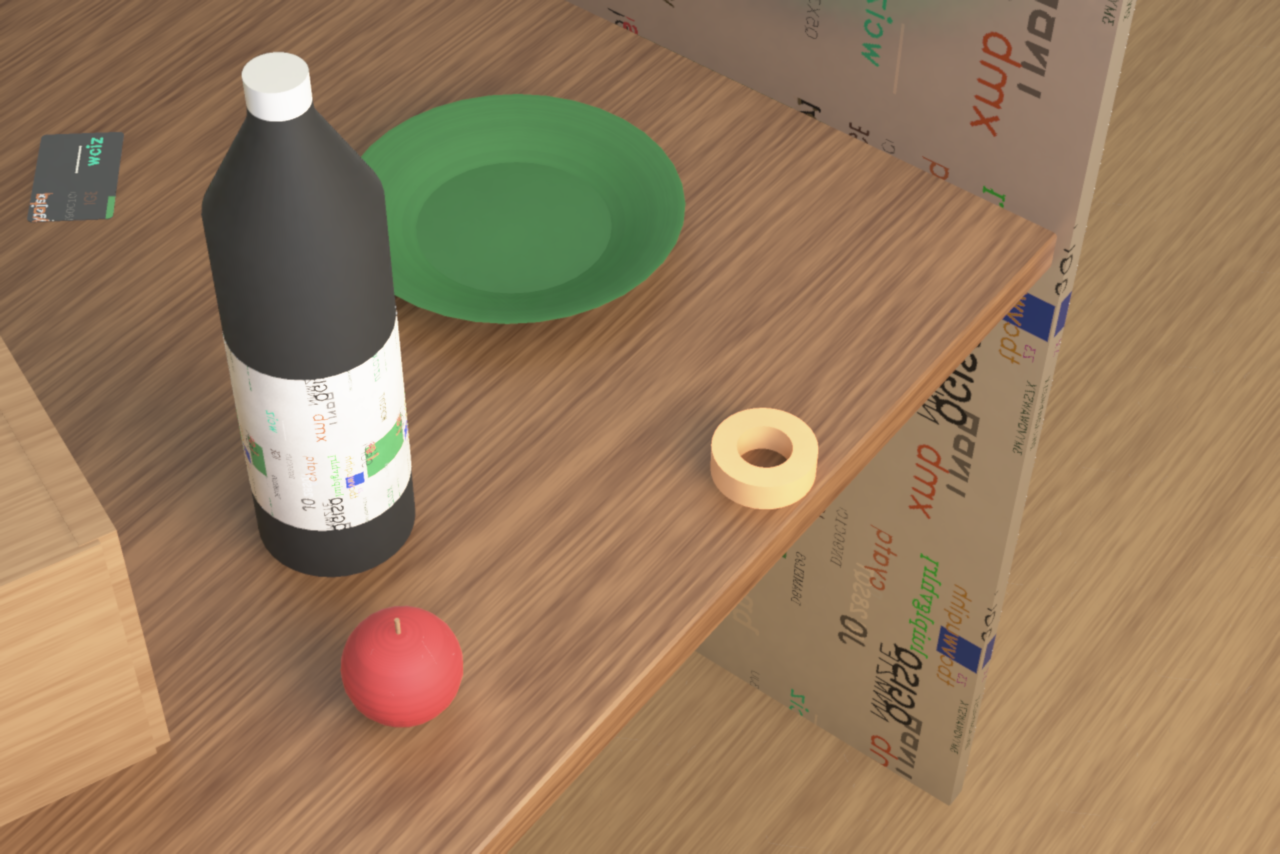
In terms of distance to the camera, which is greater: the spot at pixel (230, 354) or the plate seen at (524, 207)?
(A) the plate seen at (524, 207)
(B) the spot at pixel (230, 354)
(A)
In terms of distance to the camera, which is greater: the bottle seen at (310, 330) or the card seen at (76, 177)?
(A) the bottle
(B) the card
(B)
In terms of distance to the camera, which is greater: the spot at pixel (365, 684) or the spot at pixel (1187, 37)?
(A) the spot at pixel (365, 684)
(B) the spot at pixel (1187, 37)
(B)
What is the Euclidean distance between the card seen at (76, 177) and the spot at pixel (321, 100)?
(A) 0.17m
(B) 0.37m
(A)
